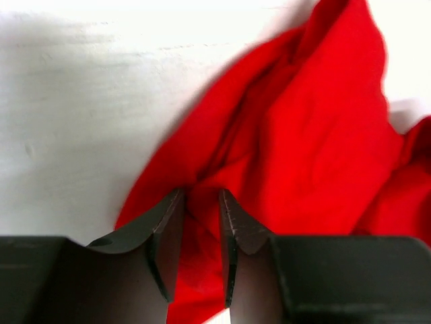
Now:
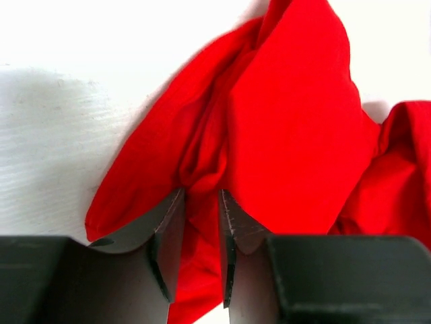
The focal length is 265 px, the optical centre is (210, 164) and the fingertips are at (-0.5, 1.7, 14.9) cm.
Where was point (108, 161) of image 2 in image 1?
[145, 161]
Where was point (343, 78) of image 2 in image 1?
[375, 92]
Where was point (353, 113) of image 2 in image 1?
[379, 126]
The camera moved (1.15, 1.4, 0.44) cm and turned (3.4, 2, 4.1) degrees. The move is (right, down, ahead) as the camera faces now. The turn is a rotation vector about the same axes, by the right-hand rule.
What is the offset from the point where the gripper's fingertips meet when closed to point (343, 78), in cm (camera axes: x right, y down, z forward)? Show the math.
In image 1: (375, 92)
Lens distortion: small
Corrected for the turn = (375, 92) rotated by (-3.4, -2, -4.1) degrees = (355, 99)
Parallax in y = 99 - 78 = 21 px
Pixels from centre = 99 - 164 = -65 px
Depth = (focal length * move down - pixels from centre * move ahead) / parallax = (265 * 1.4 - (-65) * 0.44) / 21 = (371 - (-28.6)) / 21 = 399.6 / 21 = 19.0 cm
Right of the camera: about 9.7 cm
Down from the camera: about -6.2 cm
Offset = (right, down, depth) - fingertips = (9.7, -6.2, 19.0) - (-0.5, 1.7, 14.9) = (10.2, -7.9, 4.1) cm
Would the fingertips close on that exact spot? no
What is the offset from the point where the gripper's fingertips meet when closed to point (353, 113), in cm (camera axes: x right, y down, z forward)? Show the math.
In image 1: (379, 126)
Lens distortion: small
Corrected for the turn = (379, 126) rotated by (-3.4, -2, -4.1) degrees = (363, 131)
Parallax in y = 131 - 113 = 18 px
Pixels from centre = 131 - 164 = -33 px
Depth = (focal length * move down - pixels from centre * move ahead) / parallax = (265 * 1.4 - (-33) * 0.44) / 18 = (371 - (-14.52)) / 18 = 385.52 / 18 = 21.4 cm
Right of the camera: about 11.7 cm
Down from the camera: about -4.2 cm
Offset = (right, down, depth) - fingertips = (11.7, -4.2, 21.4) - (-0.5, 1.7, 14.9) = (12.2, -5.9, 6.5) cm
Would the fingertips close on that exact spot? no
